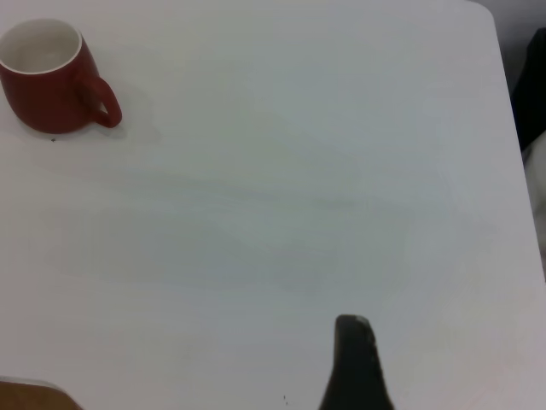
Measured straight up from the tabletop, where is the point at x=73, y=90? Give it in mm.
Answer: It's 59 mm up.
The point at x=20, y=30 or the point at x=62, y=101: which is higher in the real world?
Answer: It's the point at x=20, y=30.
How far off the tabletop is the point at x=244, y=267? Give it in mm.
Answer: It's 0 mm up.
